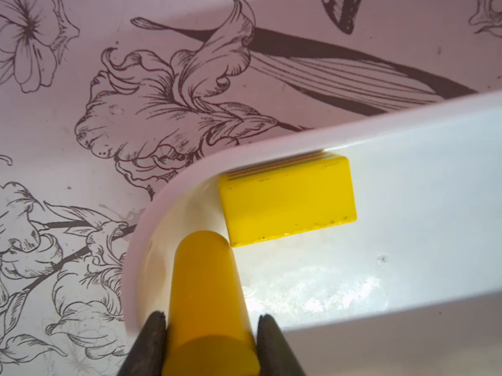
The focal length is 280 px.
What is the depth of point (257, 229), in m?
0.129
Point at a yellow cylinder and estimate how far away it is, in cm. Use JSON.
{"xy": [211, 371], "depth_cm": 7.8}
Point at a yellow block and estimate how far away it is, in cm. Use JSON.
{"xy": [290, 196], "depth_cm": 12.6}
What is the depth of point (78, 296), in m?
0.170
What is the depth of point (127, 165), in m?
0.156
